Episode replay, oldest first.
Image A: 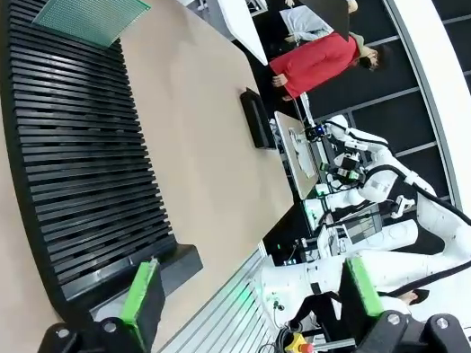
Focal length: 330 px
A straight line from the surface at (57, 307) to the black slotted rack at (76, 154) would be 13.0 cm long.
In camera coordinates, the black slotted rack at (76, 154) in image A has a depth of 26.3 cm.
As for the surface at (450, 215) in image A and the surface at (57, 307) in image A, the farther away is the surface at (450, 215) in image A.
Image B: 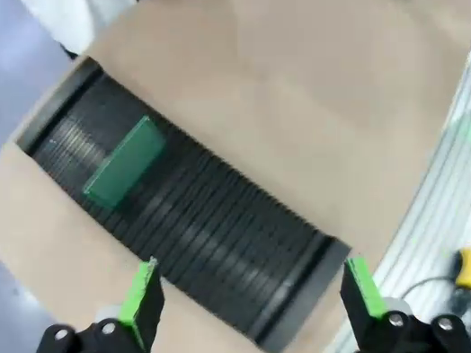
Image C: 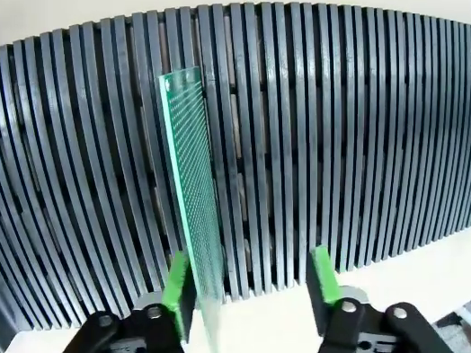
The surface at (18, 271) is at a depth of 16.2 cm.
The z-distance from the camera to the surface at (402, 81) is 18.0 cm.
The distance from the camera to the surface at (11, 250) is 15.8 cm.
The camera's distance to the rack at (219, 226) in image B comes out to 43.2 cm.
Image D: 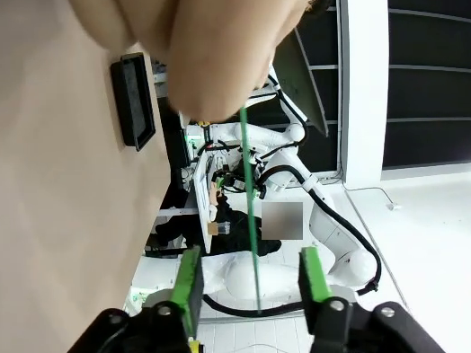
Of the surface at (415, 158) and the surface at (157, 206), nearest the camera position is the surface at (157, 206).
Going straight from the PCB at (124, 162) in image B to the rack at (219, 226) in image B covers 15.0 cm.
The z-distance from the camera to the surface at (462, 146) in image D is 493.3 cm.
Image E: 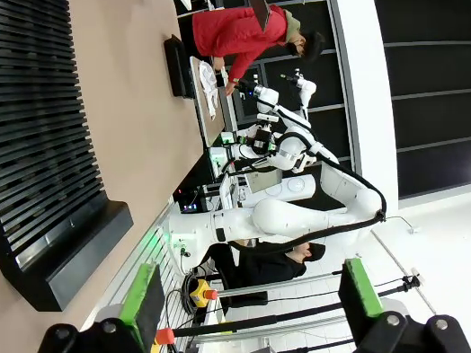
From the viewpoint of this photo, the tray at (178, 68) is 87.3 cm away.
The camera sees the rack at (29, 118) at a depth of 23.9 cm.
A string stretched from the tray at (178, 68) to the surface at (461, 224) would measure 492.3 cm.
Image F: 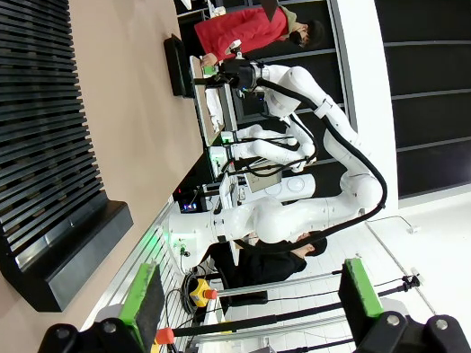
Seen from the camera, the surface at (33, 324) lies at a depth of 21.5 cm.
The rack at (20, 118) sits 22.5 cm from the camera.
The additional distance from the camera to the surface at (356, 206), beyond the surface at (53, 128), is 71.3 cm.
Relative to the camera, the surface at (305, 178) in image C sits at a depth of 18.6 cm.
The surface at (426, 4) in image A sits 373.5 cm from the camera.
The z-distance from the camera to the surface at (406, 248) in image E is 400.3 cm.
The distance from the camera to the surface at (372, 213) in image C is 20.8 cm.
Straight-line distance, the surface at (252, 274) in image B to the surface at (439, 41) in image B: 64.2 cm.
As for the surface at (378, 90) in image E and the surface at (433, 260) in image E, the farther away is the surface at (378, 90) in image E.
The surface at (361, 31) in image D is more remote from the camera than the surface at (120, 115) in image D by 335.1 cm.
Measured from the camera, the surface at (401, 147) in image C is 19.5 cm away.
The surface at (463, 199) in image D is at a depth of 427.2 cm.
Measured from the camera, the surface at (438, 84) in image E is 452.1 cm away.
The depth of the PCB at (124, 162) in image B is 39.7 cm.
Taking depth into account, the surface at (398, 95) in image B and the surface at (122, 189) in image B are 49.5 cm apart.
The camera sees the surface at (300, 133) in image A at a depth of 284.3 cm.
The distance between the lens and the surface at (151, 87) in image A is 46.5 cm.
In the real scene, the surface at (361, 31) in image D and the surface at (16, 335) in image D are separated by 471.7 cm, point to point.
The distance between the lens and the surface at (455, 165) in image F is 496.8 cm.
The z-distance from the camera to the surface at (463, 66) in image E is 437.0 cm.
